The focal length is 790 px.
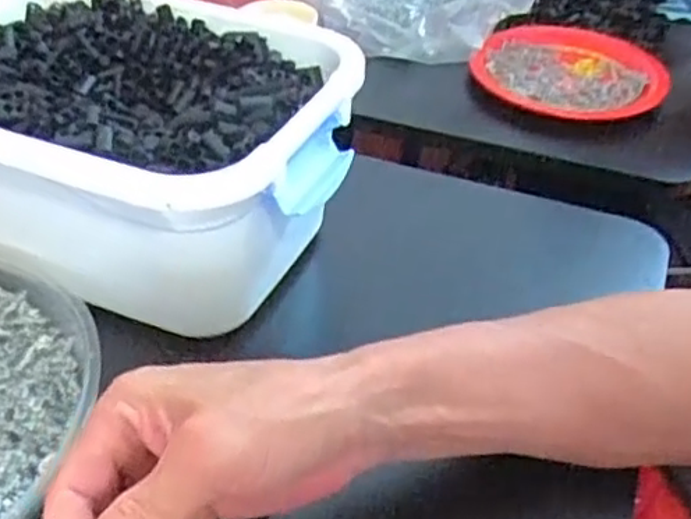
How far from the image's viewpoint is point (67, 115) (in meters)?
0.391

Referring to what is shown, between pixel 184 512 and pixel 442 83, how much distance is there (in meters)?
0.487

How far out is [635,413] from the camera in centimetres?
35.7

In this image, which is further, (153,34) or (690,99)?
(690,99)

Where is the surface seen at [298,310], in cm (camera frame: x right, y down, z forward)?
(-3.1, 3.4, 52.8)

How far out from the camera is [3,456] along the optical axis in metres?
0.361

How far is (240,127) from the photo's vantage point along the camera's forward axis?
16.37 inches

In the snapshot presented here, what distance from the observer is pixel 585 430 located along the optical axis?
0.354 metres

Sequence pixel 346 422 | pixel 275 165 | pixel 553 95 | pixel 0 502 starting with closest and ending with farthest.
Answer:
pixel 346 422, pixel 0 502, pixel 275 165, pixel 553 95

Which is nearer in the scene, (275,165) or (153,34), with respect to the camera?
(275,165)

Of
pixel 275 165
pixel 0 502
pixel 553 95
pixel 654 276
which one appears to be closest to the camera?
pixel 0 502

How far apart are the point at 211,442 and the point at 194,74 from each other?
0.938 feet

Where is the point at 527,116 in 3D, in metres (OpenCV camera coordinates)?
(0.148, -0.116, 0.648)

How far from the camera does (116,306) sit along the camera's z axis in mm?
455

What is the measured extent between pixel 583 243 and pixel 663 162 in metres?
0.102

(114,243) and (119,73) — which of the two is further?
(119,73)

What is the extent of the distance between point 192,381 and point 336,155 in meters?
0.198

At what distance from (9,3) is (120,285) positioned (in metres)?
0.206

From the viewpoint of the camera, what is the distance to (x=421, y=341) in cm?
34.0

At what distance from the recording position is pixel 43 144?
379 millimetres

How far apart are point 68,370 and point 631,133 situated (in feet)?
1.586

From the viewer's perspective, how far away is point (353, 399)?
0.998 feet

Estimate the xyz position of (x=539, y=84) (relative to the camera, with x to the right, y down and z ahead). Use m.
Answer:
(0.173, -0.156, 0.711)
